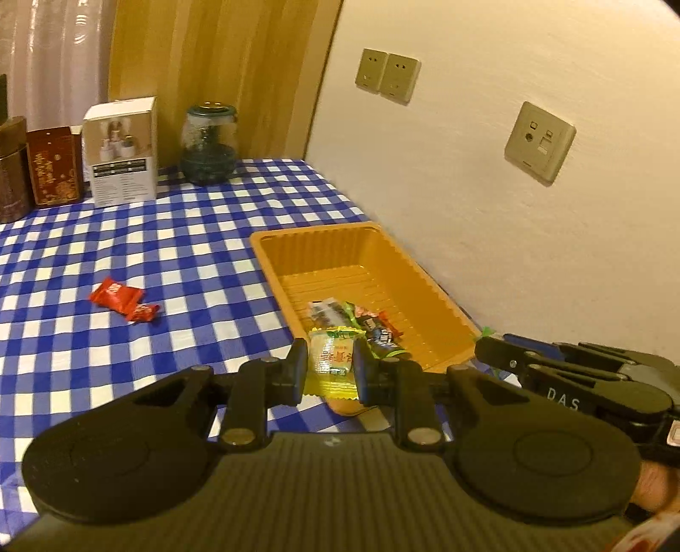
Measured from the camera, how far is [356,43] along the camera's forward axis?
0.578 metres

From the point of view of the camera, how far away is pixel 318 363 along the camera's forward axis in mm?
136

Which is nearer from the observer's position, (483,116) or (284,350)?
(284,350)

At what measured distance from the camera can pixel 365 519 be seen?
0.130ft

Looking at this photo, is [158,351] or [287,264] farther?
[287,264]

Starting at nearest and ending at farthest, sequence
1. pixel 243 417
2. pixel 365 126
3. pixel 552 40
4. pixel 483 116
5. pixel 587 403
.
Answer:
pixel 243 417, pixel 587 403, pixel 552 40, pixel 483 116, pixel 365 126

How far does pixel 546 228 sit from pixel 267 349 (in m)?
0.390

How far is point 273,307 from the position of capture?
0.412 meters

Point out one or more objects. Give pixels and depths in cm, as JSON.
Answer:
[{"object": "orange tray", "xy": [403, 283], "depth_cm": 45.0}, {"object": "yellow packet", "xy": [334, 355], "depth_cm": 13.8}]

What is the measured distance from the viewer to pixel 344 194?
72.1 centimetres

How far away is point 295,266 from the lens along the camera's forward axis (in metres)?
0.463

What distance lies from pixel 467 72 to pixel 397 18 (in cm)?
21.4

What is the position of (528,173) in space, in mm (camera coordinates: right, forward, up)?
(268, 357, 129)

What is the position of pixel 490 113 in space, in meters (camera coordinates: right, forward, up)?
(0.233, 0.380, 0.225)

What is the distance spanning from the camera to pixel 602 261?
0.285 m

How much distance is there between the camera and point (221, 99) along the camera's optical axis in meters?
0.615

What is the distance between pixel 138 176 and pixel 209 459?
59.4 centimetres

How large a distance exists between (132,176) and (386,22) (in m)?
0.580
